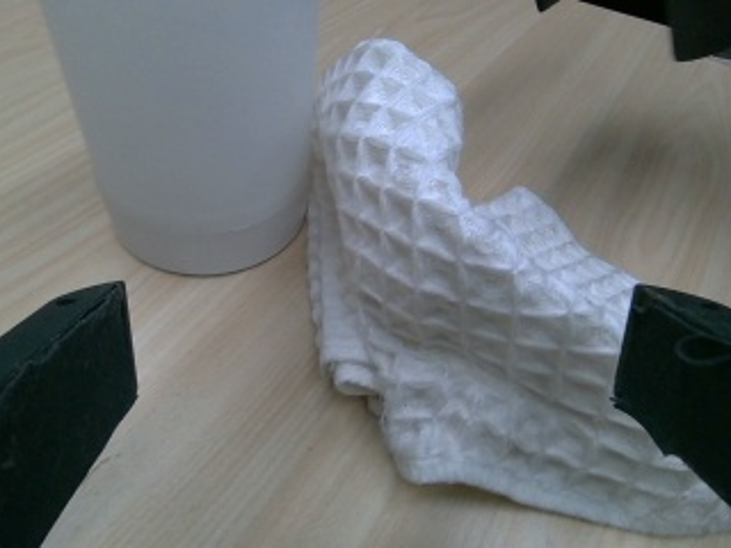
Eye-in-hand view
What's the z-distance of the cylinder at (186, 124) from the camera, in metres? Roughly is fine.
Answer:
~0.14 m
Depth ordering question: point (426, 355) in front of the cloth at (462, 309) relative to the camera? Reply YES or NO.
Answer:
NO
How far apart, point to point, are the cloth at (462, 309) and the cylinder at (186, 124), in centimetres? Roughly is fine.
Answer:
~9 cm
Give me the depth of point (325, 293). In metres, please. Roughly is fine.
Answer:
~0.17 m
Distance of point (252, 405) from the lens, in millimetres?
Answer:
~155 mm
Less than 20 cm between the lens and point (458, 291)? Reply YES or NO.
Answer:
YES
